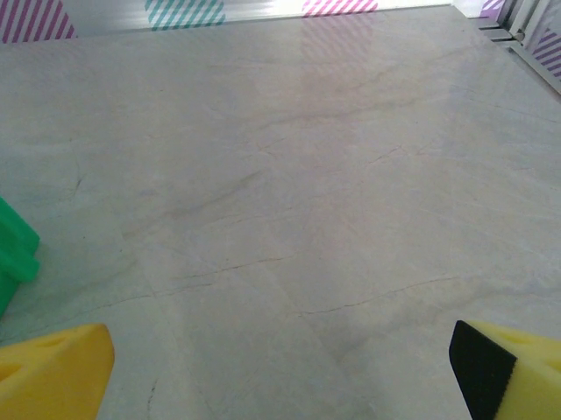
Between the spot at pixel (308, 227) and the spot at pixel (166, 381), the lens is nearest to the spot at pixel (166, 381).
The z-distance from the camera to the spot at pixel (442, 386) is 14.6 centimetres.
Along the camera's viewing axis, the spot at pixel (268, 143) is 25.2 centimetres out.
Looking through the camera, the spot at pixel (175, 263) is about 19.0 centimetres away.
